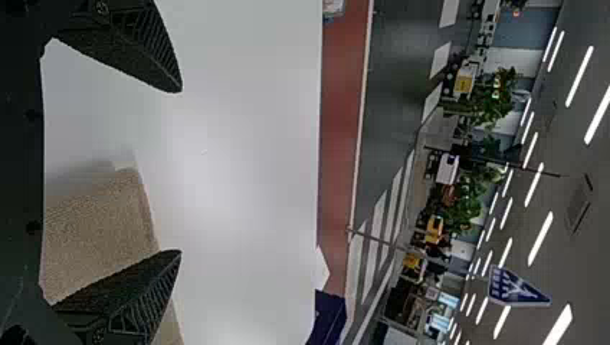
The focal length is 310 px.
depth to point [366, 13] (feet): 9.3
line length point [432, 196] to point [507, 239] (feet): 7.7
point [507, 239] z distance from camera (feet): 26.9
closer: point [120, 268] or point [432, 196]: point [120, 268]
